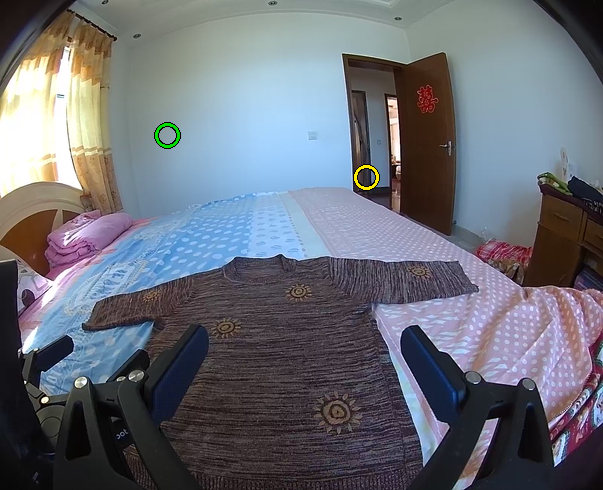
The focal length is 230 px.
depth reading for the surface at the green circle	189 centimeters
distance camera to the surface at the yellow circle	402 centimeters
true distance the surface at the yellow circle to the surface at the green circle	338 centimeters
